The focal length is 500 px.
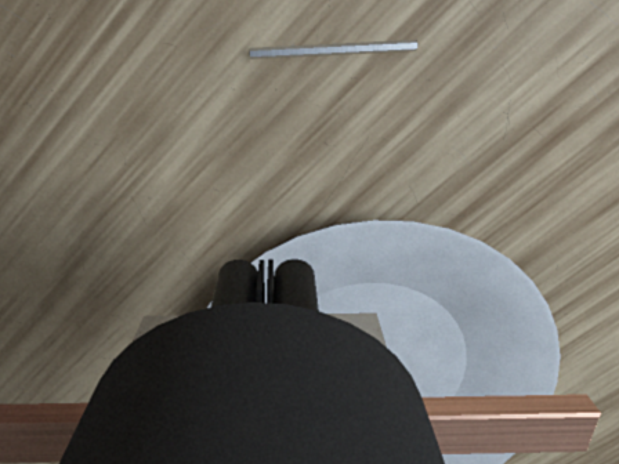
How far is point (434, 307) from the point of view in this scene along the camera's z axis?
0.267 m

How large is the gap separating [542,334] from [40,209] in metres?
0.261

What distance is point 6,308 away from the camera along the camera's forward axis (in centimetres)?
26.4

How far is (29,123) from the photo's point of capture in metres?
0.225

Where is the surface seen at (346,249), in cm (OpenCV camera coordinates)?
(1.8, 0.9, 23.8)

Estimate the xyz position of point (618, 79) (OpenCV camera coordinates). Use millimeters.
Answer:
(137, -67, 226)

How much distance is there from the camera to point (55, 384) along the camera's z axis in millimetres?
287

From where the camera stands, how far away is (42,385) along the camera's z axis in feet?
0.941

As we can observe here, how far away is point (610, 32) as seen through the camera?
218mm

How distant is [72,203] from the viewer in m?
0.241

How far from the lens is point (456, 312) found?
268 mm

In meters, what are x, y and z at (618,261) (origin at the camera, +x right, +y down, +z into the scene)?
(0.162, 0.016, 0.264)

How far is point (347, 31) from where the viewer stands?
0.701 feet

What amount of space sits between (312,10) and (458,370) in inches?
8.14

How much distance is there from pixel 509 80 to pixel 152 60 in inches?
6.17
